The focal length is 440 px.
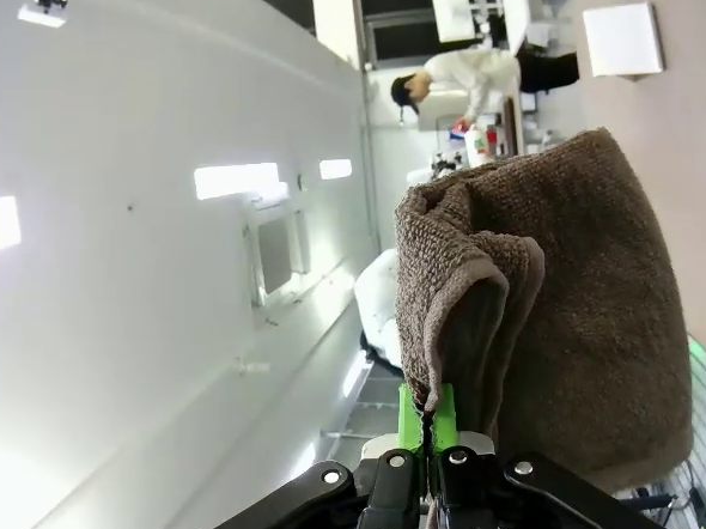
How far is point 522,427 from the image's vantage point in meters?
0.140

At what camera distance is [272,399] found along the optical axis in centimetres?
311.0

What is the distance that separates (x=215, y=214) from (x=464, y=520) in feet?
8.680

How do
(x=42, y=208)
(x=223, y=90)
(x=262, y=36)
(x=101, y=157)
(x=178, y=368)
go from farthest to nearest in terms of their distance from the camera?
(x=262, y=36) > (x=223, y=90) > (x=178, y=368) > (x=101, y=157) > (x=42, y=208)

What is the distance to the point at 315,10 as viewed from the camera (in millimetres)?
5461

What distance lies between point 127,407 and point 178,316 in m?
0.583

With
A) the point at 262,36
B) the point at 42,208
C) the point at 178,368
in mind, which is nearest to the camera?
the point at 42,208

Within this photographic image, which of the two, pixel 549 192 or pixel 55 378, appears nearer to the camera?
pixel 549 192

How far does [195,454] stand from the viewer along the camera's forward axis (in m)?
2.173

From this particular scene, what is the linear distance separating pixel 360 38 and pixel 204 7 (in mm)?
3838

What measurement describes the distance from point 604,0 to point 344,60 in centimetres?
535.2

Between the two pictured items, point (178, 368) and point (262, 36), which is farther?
point (262, 36)

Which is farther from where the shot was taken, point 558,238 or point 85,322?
point 85,322

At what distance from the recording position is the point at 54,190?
1.416 metres

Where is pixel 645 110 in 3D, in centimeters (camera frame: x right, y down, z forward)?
(46.2, -24.6, 55.1)

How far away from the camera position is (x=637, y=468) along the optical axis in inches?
5.13

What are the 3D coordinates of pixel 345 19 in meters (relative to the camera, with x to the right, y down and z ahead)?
(-0.088, -3.441, 5.490)

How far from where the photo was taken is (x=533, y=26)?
4.735 ft

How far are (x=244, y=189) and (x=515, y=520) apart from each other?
2968mm

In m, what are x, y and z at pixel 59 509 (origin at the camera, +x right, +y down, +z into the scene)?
(-1.160, 0.960, 1.249)

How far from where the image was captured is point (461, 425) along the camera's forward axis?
127mm

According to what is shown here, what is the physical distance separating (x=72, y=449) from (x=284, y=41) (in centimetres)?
357.7

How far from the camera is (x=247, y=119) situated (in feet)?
9.664
